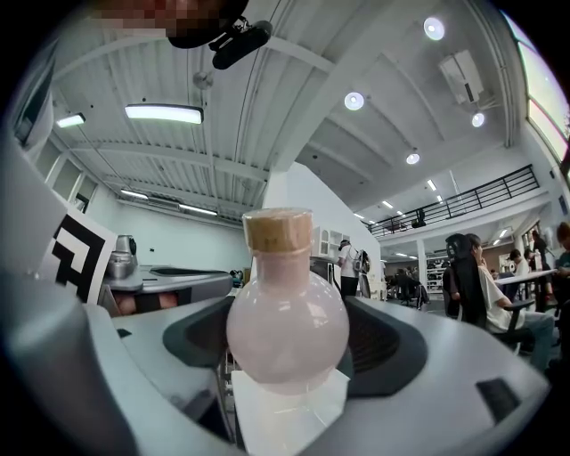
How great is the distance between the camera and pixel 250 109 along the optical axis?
1226 millimetres

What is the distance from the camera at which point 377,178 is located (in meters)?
5.94

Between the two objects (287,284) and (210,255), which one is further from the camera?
(210,255)

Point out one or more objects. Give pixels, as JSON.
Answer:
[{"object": "bottle", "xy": [287, 325]}]

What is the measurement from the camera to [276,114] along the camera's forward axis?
1296 millimetres

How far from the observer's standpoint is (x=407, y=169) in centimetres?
448.0

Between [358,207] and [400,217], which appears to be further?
[358,207]

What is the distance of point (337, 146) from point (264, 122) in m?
4.87

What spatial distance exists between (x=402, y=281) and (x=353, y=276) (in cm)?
200.4

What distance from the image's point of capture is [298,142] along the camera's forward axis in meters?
1.41

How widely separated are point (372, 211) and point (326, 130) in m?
5.30

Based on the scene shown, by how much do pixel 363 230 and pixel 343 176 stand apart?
3771mm

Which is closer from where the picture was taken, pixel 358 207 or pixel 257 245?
pixel 257 245

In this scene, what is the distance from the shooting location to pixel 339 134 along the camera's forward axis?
4.45 m

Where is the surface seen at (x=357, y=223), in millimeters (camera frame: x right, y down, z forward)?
(2115, -247, 3800)

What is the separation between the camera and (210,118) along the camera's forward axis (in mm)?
1185

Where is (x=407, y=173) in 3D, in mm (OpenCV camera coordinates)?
(5321, -2587, 4511)

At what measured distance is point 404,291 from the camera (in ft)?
8.74
